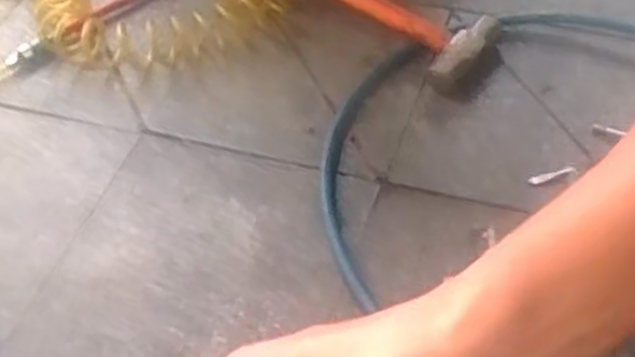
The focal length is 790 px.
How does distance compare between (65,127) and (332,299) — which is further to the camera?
(65,127)

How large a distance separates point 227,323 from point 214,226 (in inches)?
4.80

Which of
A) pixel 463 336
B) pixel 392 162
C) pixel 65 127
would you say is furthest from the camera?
pixel 65 127

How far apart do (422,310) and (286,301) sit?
0.505m

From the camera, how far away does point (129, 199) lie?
0.896m

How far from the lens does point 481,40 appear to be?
3.011 ft

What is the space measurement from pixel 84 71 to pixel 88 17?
6.8cm

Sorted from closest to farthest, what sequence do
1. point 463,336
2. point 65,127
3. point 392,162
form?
point 463,336 < point 392,162 < point 65,127

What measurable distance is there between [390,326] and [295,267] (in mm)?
526

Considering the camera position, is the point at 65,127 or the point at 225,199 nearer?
the point at 225,199

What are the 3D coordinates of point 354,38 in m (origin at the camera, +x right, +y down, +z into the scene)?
(0.050, -0.187, 1.041)

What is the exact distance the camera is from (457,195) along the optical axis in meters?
0.840

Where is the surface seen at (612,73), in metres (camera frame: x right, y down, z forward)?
(0.361, -0.128, 0.935)

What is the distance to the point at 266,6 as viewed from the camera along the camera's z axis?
1007mm

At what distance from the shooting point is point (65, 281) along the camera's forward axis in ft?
2.778

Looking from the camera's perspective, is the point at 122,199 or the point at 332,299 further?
the point at 122,199

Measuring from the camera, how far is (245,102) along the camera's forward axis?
0.972 m

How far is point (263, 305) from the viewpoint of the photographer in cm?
79.6

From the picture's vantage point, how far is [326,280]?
80.4 centimetres

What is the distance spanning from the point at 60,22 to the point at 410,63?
0.447m

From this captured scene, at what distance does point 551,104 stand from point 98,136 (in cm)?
53.9

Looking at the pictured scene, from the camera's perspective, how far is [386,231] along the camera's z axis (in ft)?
2.716

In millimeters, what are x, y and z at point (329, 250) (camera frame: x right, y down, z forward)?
(14, 73, 824)
